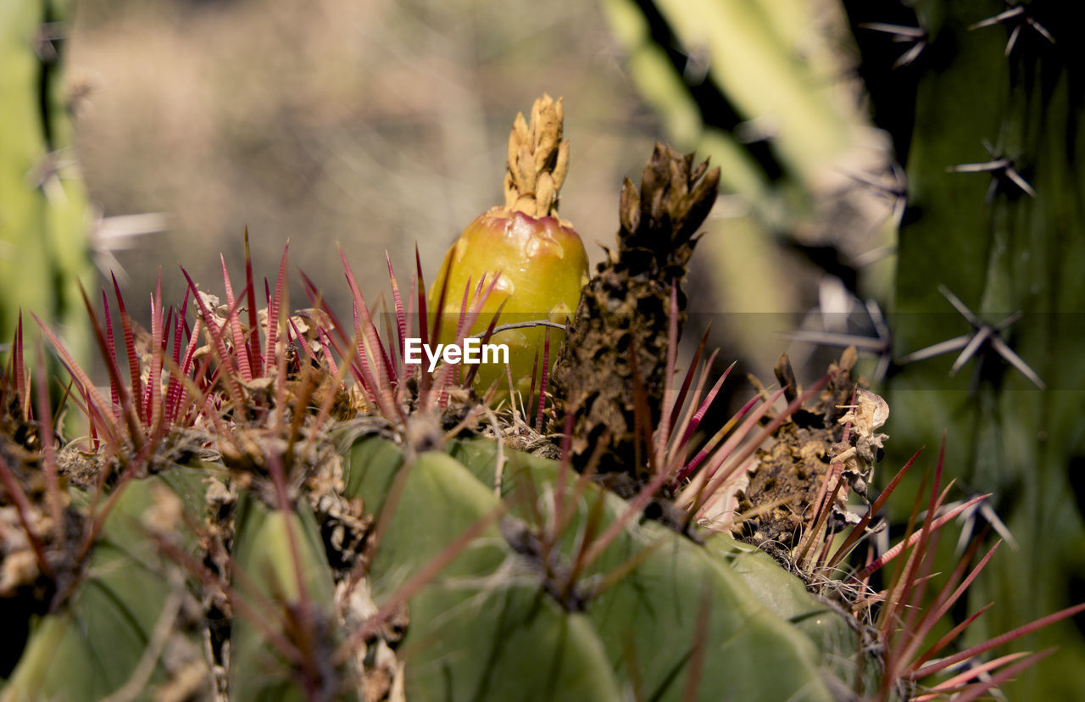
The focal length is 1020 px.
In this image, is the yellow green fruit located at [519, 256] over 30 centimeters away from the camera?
nope
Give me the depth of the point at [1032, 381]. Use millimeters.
214 millimeters
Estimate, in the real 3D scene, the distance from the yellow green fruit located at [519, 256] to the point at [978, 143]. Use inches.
4 inches
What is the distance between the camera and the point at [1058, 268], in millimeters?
211 millimeters
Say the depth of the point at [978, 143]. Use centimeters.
22 centimeters
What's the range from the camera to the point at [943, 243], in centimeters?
22 centimeters
